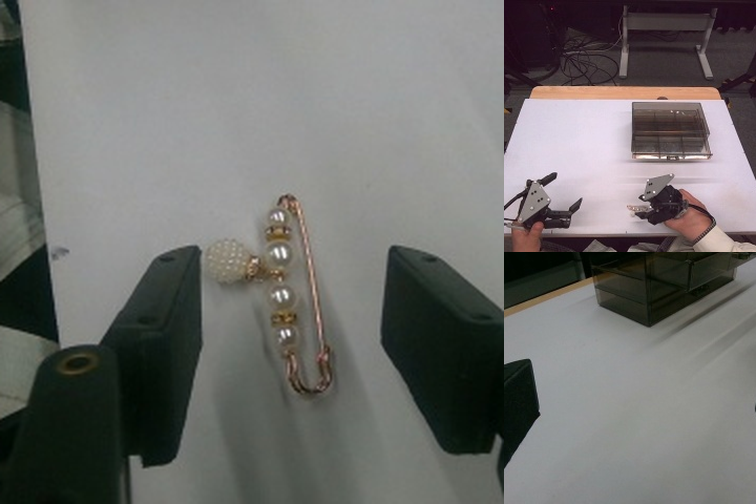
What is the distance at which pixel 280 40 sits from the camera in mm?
166

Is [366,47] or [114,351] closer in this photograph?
[114,351]

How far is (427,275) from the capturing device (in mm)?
81

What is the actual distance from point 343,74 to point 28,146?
18.5cm

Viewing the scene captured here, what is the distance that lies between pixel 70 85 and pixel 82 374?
0.13m

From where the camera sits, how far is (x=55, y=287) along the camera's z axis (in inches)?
5.28

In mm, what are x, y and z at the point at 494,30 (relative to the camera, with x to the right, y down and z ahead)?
(89, -81, 167)

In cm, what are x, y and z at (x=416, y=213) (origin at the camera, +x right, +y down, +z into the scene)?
(5.1, -1.2, 14.2)

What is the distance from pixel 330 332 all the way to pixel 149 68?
0.364ft

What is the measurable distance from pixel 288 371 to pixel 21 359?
0.11 metres

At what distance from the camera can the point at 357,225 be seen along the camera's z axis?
5.53 inches

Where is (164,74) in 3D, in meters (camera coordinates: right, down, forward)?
(-0.031, -0.063, 0.161)

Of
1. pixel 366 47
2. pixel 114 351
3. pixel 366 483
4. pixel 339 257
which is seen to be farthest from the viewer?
pixel 366 47

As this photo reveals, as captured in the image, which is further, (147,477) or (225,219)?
(225,219)

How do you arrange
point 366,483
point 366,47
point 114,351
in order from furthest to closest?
point 366,47, point 366,483, point 114,351

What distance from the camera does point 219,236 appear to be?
0.458 feet

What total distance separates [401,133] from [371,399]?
86mm

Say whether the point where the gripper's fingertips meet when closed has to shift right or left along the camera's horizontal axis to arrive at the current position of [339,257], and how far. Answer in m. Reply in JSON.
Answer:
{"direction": "right", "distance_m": 0.019}

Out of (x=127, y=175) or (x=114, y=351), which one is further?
(x=127, y=175)

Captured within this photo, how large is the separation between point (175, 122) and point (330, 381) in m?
0.10

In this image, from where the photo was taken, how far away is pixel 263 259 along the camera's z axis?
13.7cm

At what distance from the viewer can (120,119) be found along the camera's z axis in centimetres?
15.4

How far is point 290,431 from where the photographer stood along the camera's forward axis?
12.1cm

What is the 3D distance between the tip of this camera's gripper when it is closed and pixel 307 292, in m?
0.02

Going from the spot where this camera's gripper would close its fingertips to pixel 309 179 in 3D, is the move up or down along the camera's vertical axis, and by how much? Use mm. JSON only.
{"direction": "up", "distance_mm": 30}

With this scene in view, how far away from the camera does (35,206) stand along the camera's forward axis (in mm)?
216

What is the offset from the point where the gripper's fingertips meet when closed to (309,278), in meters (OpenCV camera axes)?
(0.010, 0.001, 0.022)
